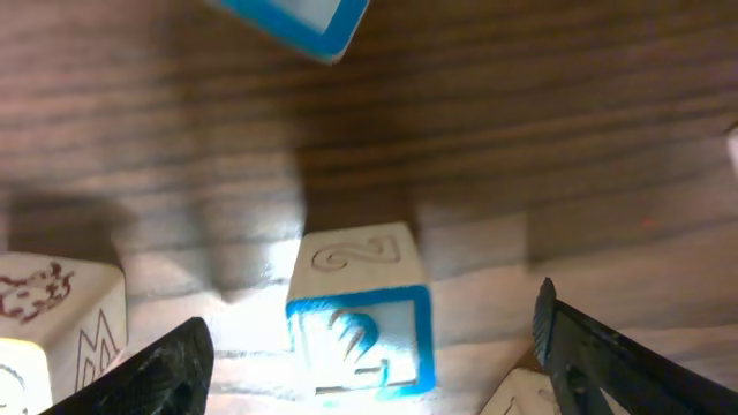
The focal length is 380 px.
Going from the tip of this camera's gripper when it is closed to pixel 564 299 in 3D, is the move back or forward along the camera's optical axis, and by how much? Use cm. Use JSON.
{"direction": "forward", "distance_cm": 2.1}

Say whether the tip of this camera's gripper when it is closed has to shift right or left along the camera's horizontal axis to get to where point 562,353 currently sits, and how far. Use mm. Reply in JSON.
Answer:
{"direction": "right", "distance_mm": 44}

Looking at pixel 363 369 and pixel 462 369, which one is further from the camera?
pixel 462 369

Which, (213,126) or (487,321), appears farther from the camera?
(487,321)

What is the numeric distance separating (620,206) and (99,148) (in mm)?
139

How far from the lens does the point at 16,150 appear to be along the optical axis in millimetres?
90

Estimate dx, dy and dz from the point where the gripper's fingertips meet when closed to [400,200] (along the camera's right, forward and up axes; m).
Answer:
(0.010, 0.005, 0.036)

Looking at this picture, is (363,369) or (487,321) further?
(487,321)

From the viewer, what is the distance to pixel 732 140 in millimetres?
97

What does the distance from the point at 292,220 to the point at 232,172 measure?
2.0cm

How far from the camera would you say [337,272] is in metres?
0.082

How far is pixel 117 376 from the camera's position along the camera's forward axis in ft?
0.212

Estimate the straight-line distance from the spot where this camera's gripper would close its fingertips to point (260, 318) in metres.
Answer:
0.035

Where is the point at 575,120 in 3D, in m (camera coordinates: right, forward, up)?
(0.054, 0.095, 0.022)

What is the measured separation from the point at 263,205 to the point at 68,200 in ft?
0.162

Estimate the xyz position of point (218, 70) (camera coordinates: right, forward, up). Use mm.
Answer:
(-34, 86, 31)

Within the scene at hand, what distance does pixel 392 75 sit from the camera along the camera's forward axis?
8.9 centimetres

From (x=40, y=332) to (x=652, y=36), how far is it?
0.152 m

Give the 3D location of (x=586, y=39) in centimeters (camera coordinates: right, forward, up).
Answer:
(5.3, 8.8, 4.0)

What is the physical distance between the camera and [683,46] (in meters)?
0.090

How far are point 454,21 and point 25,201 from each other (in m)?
0.115

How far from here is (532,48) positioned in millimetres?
89

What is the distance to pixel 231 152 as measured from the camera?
0.093 metres

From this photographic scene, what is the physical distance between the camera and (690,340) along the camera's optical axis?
125 millimetres

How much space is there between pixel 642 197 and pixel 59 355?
15.0 cm
